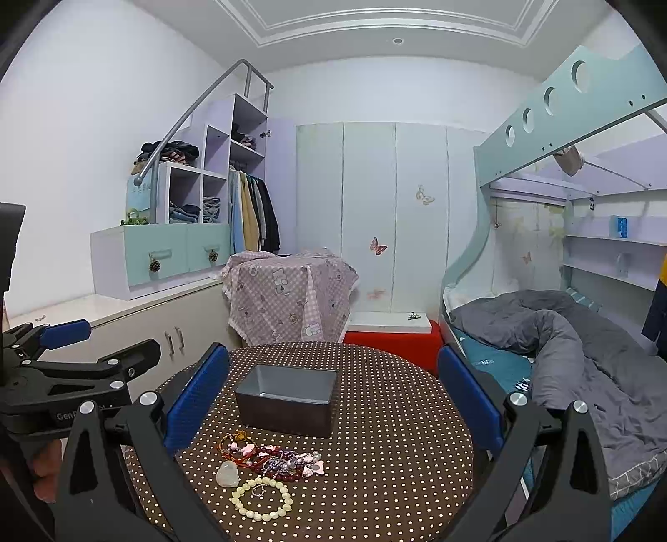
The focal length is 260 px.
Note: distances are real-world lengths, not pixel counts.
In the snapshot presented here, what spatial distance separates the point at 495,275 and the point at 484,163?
32.68 inches

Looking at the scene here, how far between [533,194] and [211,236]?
2.251 meters

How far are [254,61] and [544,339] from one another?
9.861 ft

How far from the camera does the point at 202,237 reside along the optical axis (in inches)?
47.08

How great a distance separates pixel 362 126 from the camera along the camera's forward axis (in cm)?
171.7

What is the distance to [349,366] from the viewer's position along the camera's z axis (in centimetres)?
53.5

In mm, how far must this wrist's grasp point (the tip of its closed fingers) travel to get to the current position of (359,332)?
1529

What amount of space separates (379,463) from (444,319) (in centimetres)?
154.8

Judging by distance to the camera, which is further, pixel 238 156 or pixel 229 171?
pixel 238 156

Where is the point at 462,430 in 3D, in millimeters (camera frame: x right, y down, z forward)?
(198, 242, 300)

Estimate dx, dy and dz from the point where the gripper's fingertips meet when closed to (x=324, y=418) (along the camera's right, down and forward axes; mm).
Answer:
(-12, 164, 182)

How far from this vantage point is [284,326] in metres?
1.257

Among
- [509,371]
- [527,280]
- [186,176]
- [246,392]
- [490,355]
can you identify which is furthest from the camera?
[527,280]

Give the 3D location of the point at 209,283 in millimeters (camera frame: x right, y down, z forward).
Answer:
(-591, 56, 1140)

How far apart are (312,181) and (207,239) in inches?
37.32

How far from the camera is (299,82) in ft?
5.728

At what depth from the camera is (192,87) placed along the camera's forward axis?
1253mm

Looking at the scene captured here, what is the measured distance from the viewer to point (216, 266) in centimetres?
131.3

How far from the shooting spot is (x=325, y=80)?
1.706 m

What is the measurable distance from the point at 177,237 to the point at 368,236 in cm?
127.7

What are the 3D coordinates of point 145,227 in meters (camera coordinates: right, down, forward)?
(-0.756, -0.183, 0.835)

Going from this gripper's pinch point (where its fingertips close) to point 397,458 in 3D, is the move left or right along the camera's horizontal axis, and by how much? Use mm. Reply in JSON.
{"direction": "right", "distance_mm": 86}

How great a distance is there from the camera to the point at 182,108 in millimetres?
1231

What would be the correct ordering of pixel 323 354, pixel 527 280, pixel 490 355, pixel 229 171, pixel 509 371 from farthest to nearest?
pixel 527 280 > pixel 229 171 > pixel 490 355 > pixel 509 371 > pixel 323 354

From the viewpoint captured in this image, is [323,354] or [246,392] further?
[323,354]

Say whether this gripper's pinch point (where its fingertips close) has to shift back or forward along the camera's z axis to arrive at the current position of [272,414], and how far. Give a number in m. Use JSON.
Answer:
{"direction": "forward", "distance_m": 0.191}

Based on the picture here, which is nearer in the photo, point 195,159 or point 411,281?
point 195,159
